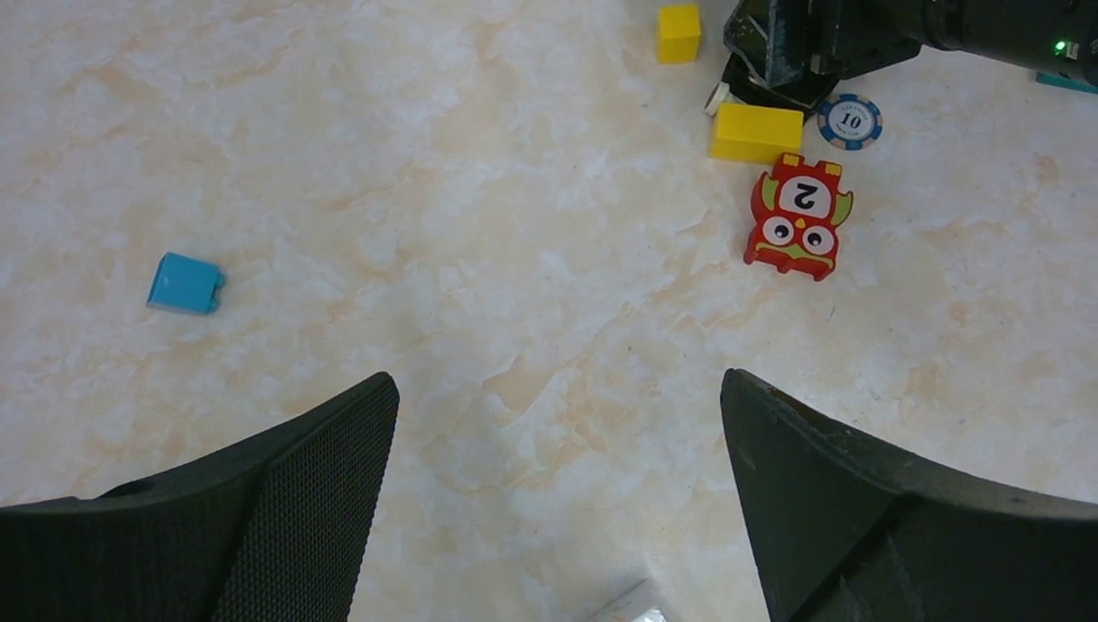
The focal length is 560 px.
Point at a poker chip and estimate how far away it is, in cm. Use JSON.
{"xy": [852, 122], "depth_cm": 35.8}
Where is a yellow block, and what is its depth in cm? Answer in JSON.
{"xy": [756, 132], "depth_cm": 33.5}
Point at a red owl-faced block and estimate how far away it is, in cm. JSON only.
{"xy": [802, 206], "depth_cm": 32.8}
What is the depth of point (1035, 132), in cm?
34.9
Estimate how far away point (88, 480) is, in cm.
33.3
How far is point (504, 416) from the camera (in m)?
0.326
